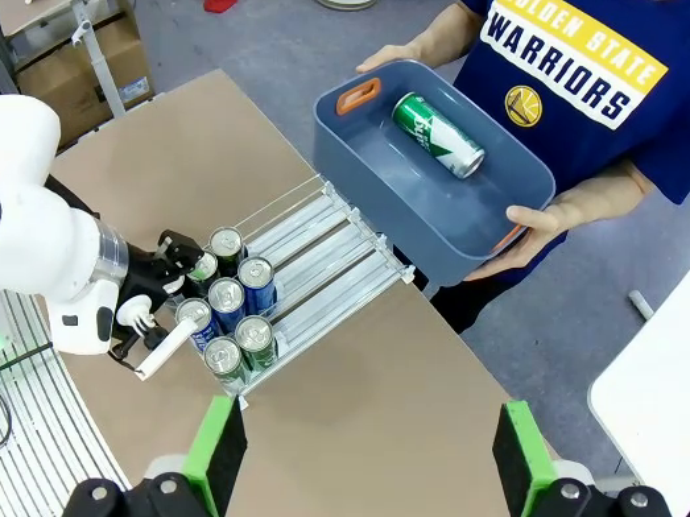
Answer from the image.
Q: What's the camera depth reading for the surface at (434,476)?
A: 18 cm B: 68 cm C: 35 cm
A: B: 68 cm
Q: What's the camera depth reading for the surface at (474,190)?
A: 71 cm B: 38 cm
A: A: 71 cm
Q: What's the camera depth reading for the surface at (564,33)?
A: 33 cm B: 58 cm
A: B: 58 cm
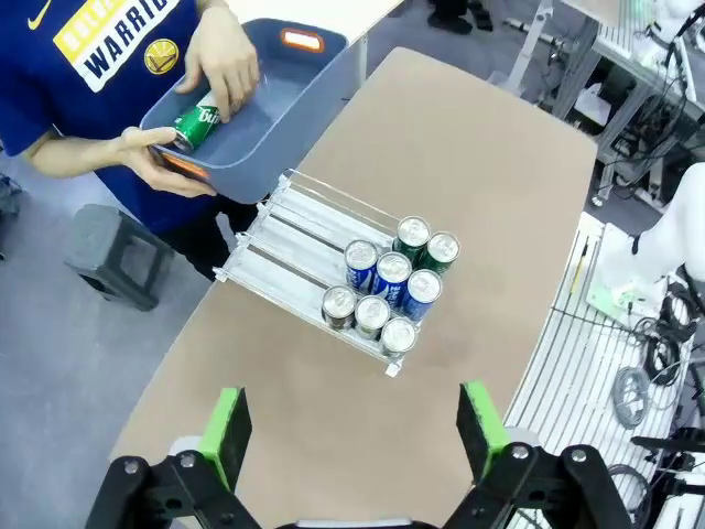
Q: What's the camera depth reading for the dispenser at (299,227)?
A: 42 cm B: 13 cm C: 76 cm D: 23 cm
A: C: 76 cm
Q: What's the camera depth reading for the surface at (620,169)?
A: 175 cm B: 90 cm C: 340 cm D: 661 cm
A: A: 175 cm
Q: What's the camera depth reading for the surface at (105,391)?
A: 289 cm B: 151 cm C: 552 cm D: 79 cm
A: B: 151 cm
